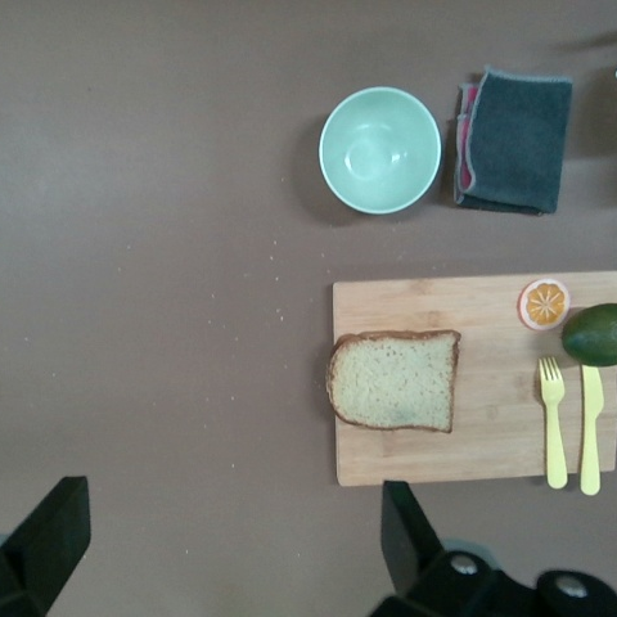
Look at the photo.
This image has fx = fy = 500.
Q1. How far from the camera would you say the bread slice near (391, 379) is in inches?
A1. The bread slice near (391, 379) is at a depth of 21.3 in.

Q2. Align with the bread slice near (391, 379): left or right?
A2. Relative to the end effector, the bread slice near (391, 379) falls on the right.

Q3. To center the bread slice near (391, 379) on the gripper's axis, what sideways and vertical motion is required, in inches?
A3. In the gripper's frame, pointing the fingers straight at the bread slice near (391, 379) calls for a shift of 5.6 in right and 2.3 in down.

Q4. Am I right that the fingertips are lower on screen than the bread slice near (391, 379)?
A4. Yes.

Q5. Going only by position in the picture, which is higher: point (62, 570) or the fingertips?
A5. The fingertips are higher in the picture.

